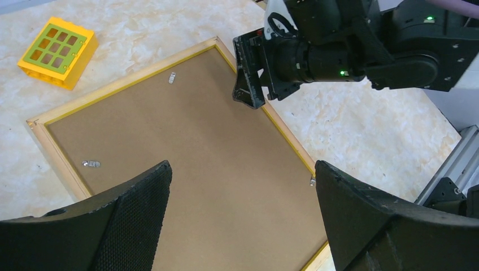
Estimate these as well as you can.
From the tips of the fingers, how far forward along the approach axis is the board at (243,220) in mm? around 67 mm
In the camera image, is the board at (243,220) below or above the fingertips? below
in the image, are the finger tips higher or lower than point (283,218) higher
